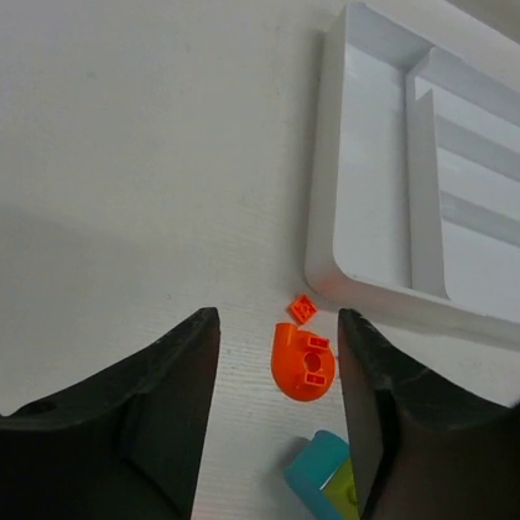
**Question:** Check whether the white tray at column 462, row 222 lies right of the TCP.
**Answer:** yes

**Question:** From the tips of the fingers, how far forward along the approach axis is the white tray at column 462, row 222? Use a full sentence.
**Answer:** For the fingertips to be even with the white tray at column 462, row 222, the arm must advance 22.1 cm.

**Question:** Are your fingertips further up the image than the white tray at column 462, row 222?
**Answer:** No.

